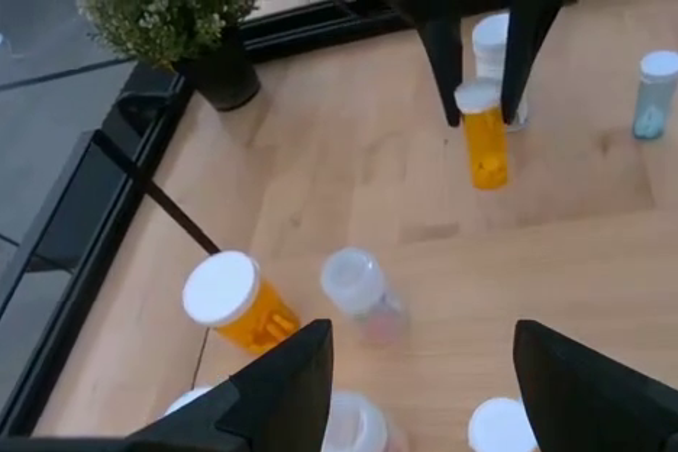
Question: What width must the gripper clear to close on the small pale blue bottle located at (661, 64)?
Answer: 24 millimetres.

Question: How far does the camera sit from the small pale blue bottle located at (661, 64)?
Answer: 315 millimetres.

Question: Need to know how long the small pale blue bottle located at (661, 64) is before moving on.
Answer: 65 millimetres.

